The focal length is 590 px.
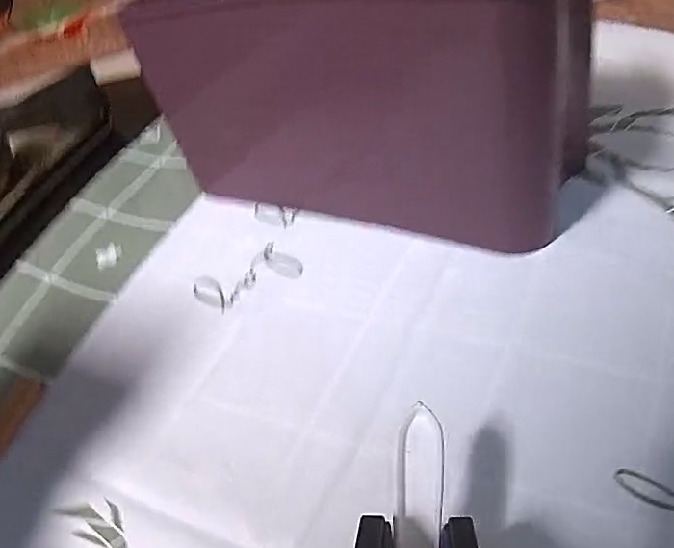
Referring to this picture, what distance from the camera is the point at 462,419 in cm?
16.8

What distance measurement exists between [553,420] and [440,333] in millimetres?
49

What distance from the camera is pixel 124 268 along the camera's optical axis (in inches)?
10.64

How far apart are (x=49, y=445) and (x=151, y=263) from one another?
98 mm

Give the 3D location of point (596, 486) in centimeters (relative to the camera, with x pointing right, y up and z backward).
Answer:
(6.9, -5.6, -14.1)

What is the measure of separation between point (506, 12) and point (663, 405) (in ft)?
0.402

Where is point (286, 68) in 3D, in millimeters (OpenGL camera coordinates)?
(-19, 74, -206)

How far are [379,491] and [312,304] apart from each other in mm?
82

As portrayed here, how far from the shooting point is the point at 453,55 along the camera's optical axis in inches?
6.58

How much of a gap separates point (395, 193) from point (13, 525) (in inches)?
7.41

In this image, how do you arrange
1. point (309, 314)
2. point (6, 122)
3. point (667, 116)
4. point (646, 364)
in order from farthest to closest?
1. point (6, 122)
2. point (667, 116)
3. point (309, 314)
4. point (646, 364)

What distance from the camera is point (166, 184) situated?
1.038ft

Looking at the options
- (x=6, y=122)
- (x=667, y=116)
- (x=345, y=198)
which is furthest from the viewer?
(x=6, y=122)

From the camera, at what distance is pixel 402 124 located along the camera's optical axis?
0.198 metres

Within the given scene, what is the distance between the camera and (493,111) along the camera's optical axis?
0.573ft

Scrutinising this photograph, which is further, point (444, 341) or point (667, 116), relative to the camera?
point (667, 116)

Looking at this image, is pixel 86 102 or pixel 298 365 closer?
pixel 298 365

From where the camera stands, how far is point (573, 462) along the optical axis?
5.81 inches

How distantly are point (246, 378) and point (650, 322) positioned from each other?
13.9cm

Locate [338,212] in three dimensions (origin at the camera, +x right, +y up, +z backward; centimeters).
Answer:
(0.0, 2.6, -25.0)

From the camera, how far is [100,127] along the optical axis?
39.2 cm

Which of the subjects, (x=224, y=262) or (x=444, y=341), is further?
(x=224, y=262)

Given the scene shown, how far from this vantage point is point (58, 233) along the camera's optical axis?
0.304m
